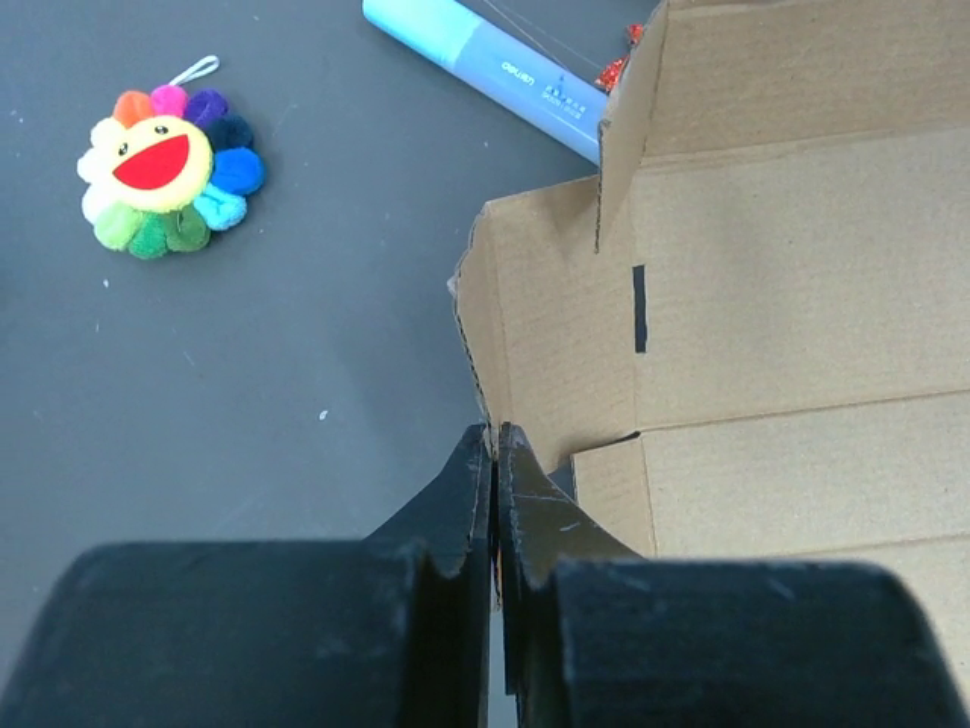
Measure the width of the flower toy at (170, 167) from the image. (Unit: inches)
~2.8 inches.
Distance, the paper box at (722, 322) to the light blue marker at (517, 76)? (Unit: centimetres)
~11.7 centimetres.
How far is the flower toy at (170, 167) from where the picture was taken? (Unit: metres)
~0.221 metres.
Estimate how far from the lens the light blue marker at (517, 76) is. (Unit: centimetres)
~21.9 centimetres.
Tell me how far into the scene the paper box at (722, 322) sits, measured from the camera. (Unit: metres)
~0.201 metres.
